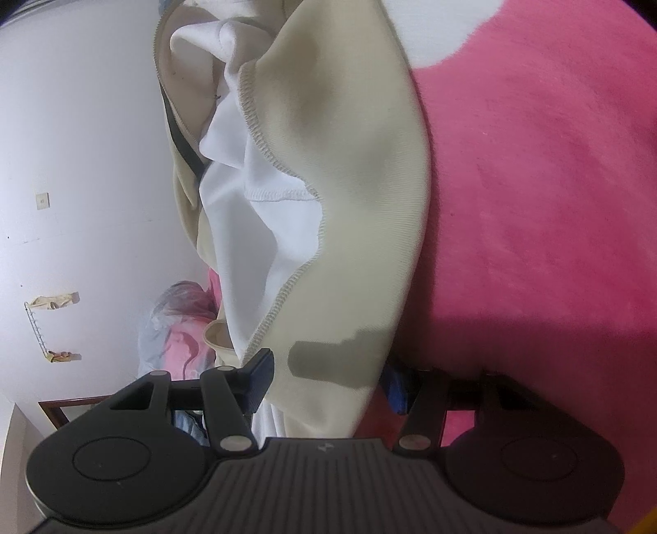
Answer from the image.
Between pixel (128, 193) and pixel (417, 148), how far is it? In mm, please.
1630

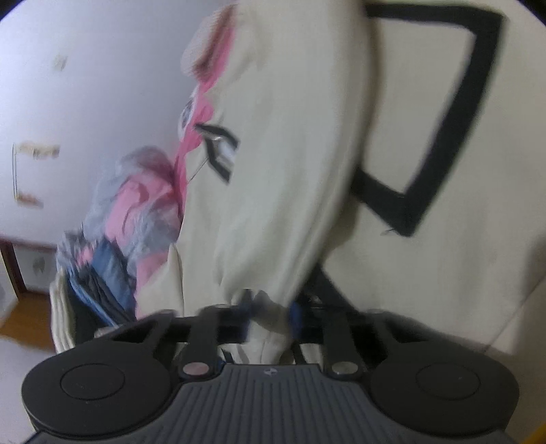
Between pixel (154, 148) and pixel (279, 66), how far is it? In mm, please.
701

